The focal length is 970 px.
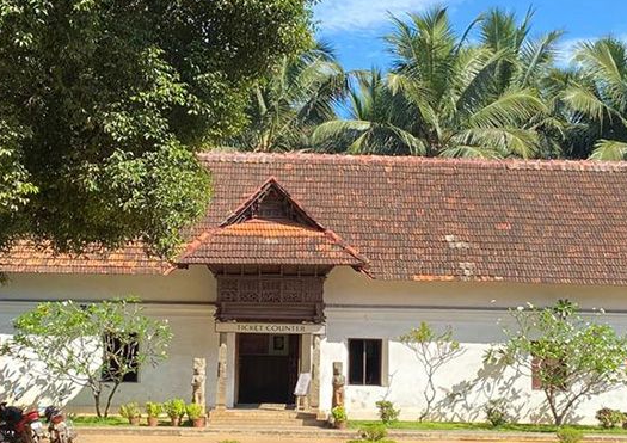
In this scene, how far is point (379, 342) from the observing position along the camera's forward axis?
21.3 metres

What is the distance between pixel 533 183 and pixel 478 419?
5970 mm

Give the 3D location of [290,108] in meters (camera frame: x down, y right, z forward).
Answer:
(-3.75, -0.75, 32.41)

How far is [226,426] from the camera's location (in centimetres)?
1890

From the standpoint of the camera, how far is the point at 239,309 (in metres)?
20.5

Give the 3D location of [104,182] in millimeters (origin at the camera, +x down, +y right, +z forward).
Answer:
(-528, -2813, 13208)

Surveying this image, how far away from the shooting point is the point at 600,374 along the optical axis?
790 inches

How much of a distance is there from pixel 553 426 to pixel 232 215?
26.3ft

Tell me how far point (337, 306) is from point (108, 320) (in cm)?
490

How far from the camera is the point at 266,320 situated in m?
20.4

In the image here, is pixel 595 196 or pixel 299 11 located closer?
pixel 299 11

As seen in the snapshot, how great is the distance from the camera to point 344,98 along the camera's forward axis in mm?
32786

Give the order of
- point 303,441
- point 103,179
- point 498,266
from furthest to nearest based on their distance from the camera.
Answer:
point 498,266, point 303,441, point 103,179

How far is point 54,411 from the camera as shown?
14.8 metres

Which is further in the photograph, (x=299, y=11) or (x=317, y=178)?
(x=317, y=178)

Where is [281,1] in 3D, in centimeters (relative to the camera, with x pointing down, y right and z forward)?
(-297, -43, 1327)

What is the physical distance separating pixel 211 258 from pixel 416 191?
5613 millimetres

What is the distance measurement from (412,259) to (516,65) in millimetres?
13077

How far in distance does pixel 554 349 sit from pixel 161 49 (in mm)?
10913

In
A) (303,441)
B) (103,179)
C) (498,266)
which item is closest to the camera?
(103,179)

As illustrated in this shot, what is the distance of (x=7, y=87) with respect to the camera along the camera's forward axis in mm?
13257

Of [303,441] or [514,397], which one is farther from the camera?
[514,397]

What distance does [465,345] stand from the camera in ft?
69.1
